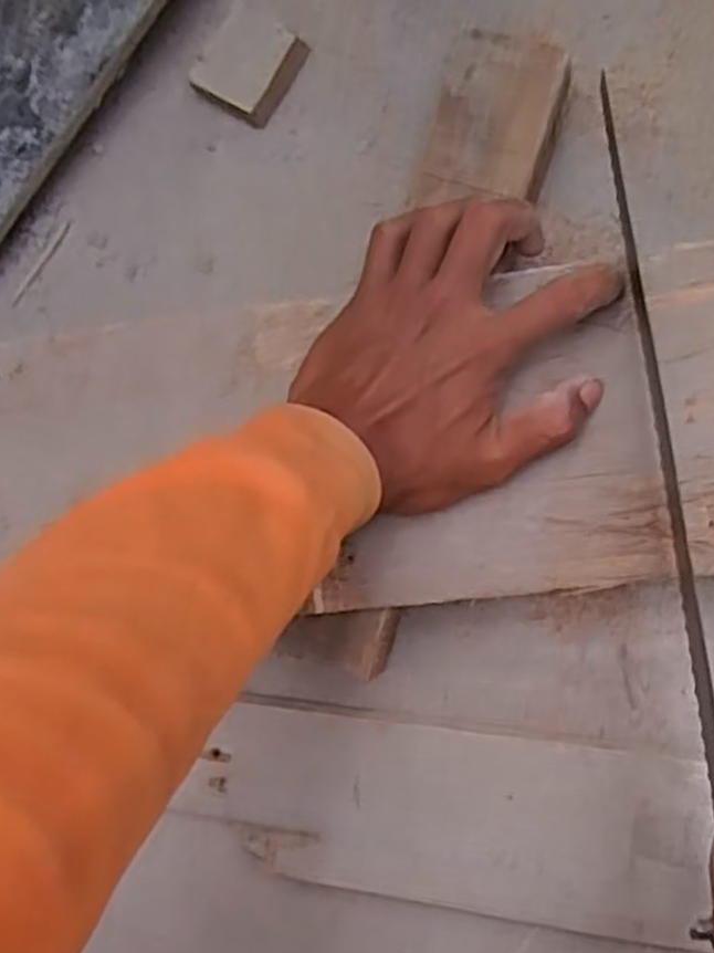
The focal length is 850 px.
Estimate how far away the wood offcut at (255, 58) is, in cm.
44.7
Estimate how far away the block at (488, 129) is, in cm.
42.1
